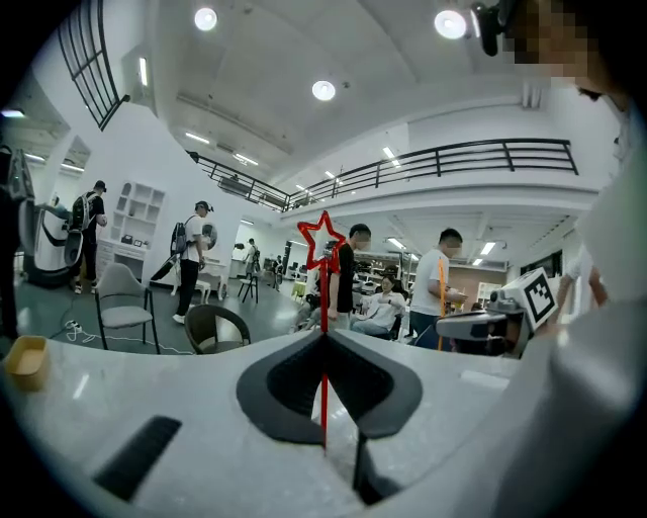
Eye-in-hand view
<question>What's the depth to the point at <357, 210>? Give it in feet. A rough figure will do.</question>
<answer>~10 feet</answer>
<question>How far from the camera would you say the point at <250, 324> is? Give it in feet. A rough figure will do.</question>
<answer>~7 feet</answer>
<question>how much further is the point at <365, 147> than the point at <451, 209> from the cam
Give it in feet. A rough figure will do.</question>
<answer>~10 feet</answer>
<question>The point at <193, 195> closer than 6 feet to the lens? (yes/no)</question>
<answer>no</answer>
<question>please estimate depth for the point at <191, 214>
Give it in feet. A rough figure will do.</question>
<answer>~8 feet</answer>
